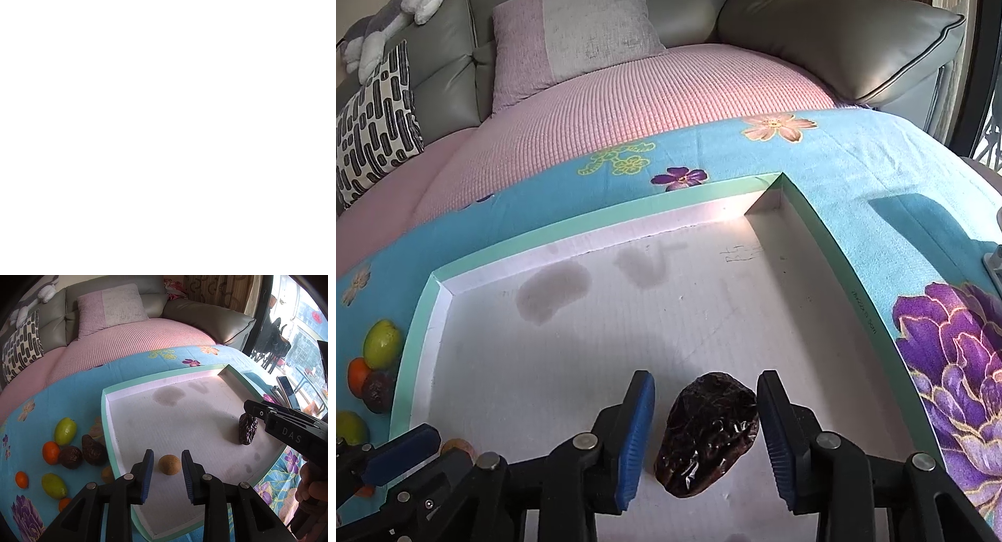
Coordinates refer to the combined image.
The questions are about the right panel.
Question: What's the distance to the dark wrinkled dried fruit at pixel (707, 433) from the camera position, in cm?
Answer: Approx. 10.7 centimetres.

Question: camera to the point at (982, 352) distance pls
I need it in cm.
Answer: Approx. 12.0 centimetres.

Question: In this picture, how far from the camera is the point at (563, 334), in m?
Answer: Approx. 0.195 metres.

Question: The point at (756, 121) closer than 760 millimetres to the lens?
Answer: Yep.

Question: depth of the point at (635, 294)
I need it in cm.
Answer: Approx. 20.3 centimetres.

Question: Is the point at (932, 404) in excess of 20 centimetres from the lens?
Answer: Nope.

